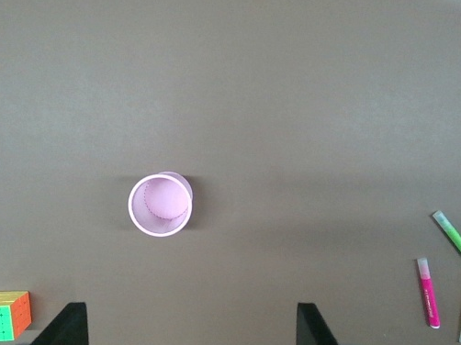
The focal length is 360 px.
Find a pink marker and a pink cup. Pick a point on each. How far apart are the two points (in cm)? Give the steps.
Pink marker: pixel (427, 294), depth ≈ 62.7 cm
Pink cup: pixel (160, 205), depth ≈ 59.5 cm
Offset across the image ≈ 49.5 cm
Depth offset = 62.7 − 59.5 = 3.2 cm
Total distance = √(offset across the image² + depth offset²) = √(49.5² + 3.2²) = 49.6 cm
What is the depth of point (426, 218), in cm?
61.6
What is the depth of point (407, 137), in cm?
59.7
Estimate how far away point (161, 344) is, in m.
0.635
